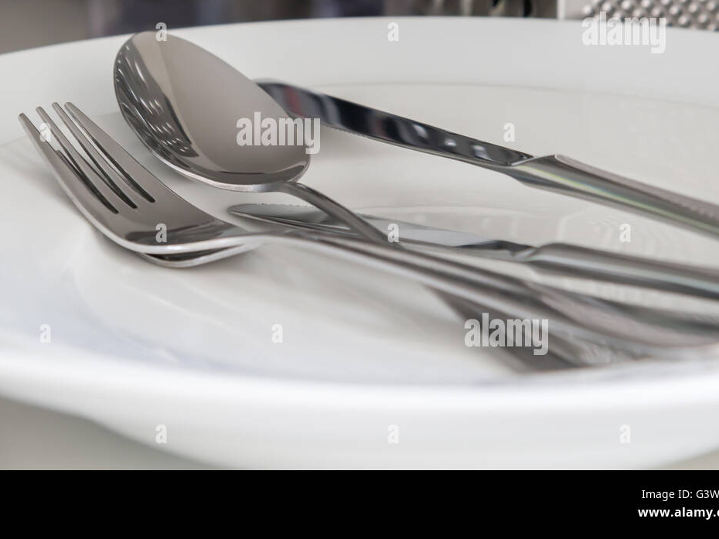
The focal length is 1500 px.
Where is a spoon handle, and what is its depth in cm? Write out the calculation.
Pixel: (335, 210)
Edge pixels: (285, 182), (388, 241)
Size in the image = √((388 − 285)² + (241 − 182)²) = 119 px
Real size ≈ 2.9 cm
Distance = focal length × real size / size in the image = 1500 × 2.9 / 119 = 36.6 cm
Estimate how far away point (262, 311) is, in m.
0.32
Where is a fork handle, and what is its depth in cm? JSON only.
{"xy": [546, 304], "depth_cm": 30.2}
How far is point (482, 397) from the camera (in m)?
0.26
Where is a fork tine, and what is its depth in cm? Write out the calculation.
Pixel: (73, 181)
Edge pixels: (19, 114), (113, 237)
Size in the image = √((113 − 19)² + (237 − 114)²) = 155 px
Real size ≈ 3.7 cm
Distance = focal length × real size / size in the image = 1500 × 3.7 / 155 = 35.8 cm
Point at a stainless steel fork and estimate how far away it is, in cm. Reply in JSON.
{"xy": [461, 284], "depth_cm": 30.7}
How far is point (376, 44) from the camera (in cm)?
49.3
